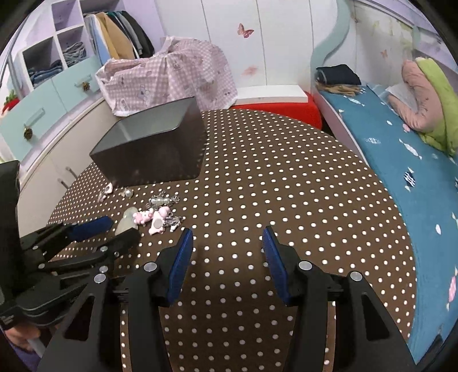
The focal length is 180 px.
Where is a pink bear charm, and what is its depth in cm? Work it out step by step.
Location: (159, 216)
Edge pixels: (155, 233), (163, 206)
Span in pixels = √((163 − 155)² + (233 − 206)²) = 28 px
Actual span ≈ 2.8 cm
Distance from the camera = focal length × actual span / span in pixels = 180 × 2.8 / 28 = 18.0 cm
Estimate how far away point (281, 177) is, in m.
0.18
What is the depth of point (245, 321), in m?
0.10
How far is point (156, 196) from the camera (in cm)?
19.9
